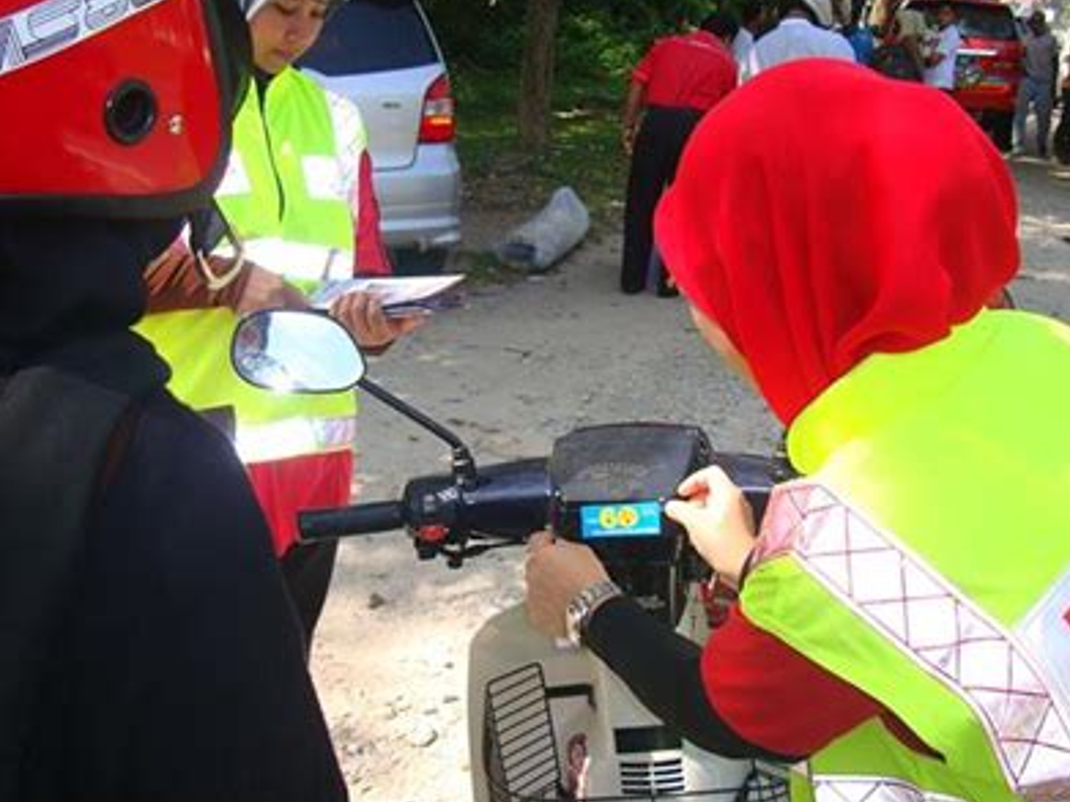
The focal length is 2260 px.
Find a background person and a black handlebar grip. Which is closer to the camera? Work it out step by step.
Background person: pixel (294, 258), depth ≈ 333.6 cm
Black handlebar grip: pixel (351, 521), depth ≈ 271.0 cm
Comparison: 271.0 < 333.6
Closer to the camera: black handlebar grip
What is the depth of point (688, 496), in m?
2.555
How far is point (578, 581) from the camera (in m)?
2.508
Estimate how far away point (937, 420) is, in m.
2.286
